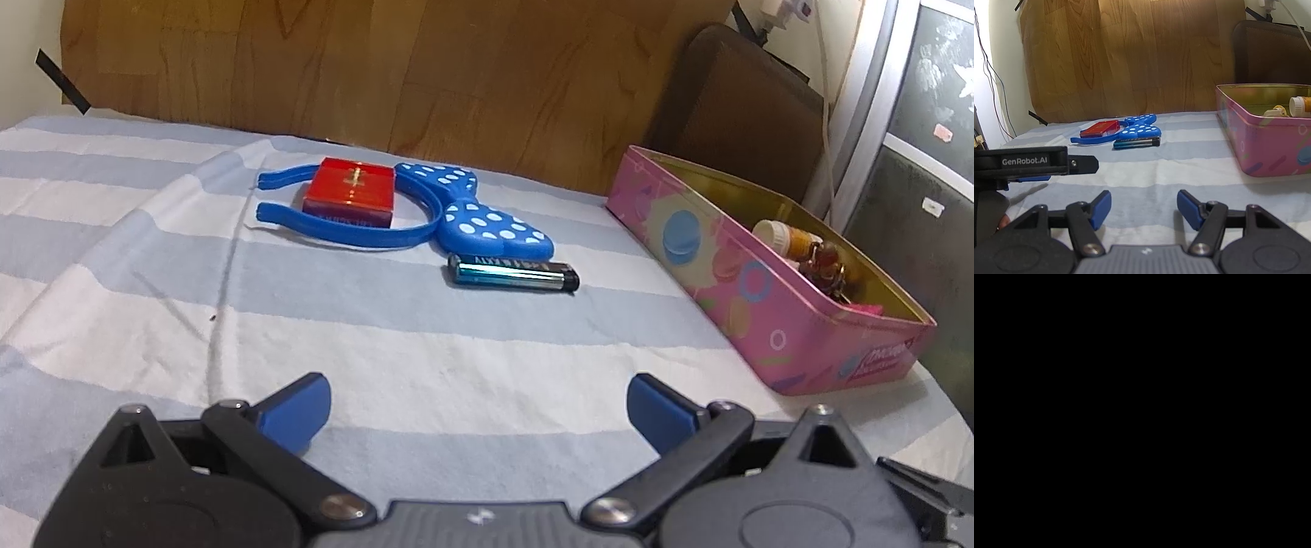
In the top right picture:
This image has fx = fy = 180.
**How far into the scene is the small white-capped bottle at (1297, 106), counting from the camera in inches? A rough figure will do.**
11

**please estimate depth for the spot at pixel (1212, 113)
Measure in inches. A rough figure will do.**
17

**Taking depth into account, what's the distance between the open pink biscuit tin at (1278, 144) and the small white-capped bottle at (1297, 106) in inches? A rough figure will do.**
9

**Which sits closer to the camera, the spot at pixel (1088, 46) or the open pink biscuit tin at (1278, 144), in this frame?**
open pink biscuit tin at (1278, 144)

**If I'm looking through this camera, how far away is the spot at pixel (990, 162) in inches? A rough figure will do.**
4

